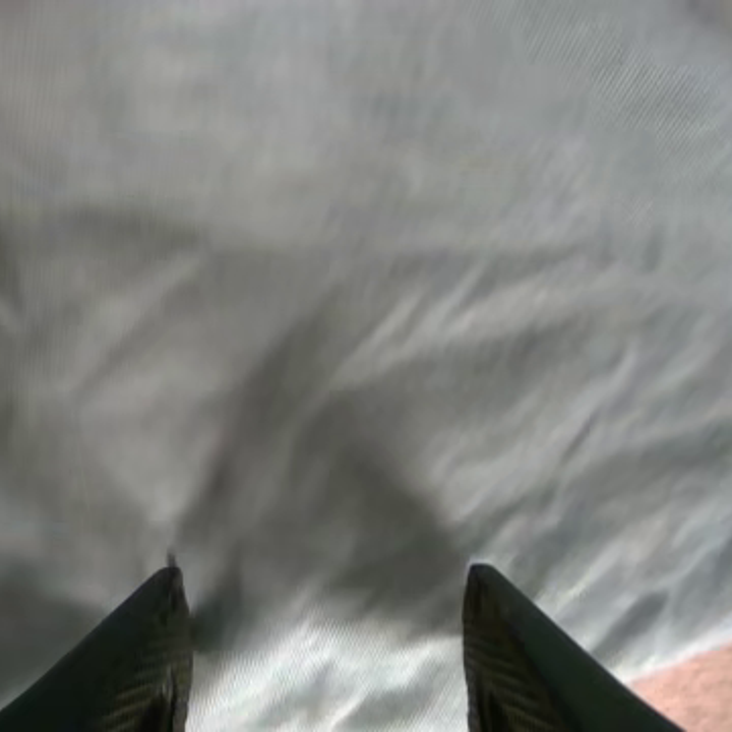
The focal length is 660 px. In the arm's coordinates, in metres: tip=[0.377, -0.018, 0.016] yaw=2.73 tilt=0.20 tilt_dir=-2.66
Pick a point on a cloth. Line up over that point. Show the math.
Cloth: at (350, 306)
Spot straight below the gripper: (319, 570)
Gap right in the picture ≈ 0.005 m
Gap up in the picture ≈ 0.040 m
Picture right, in the arm's axes = (cos(yaw), sin(yaw)) = (cos(2.73), sin(2.73)) = (-0.916, 0.400)
Picture up, in the arm's axes = (-sin(yaw), cos(yaw)) = (-0.400, -0.916)
Move = gap right × picture right + gap up × picture up = 0.005 × (-0.916, 0.400) + 0.040 × (-0.400, -0.916) = (-0.021, -0.035) m
New position = tip + move = (0.377, -0.018) + (-0.021, -0.035) = (0.356, -0.053) m
Distance to move = √((-0.021)² + (-0.035)²) = 0.041 m
Lined up to begin with (within 0.02 m)? 0.041 ≥ 0.02, so no
